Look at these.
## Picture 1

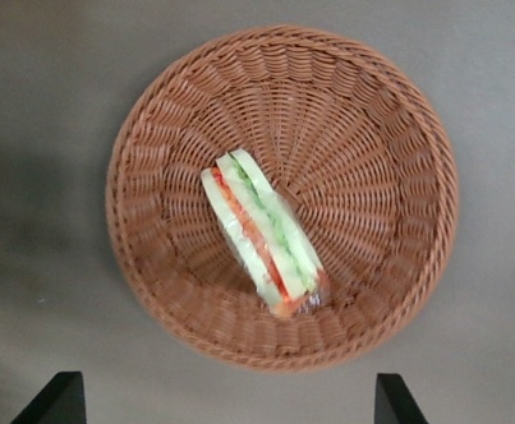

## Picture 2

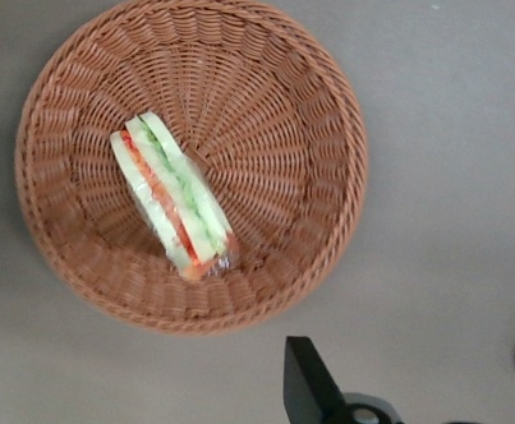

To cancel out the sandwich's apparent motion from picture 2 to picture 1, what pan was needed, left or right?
right
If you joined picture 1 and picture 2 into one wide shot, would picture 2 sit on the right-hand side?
yes
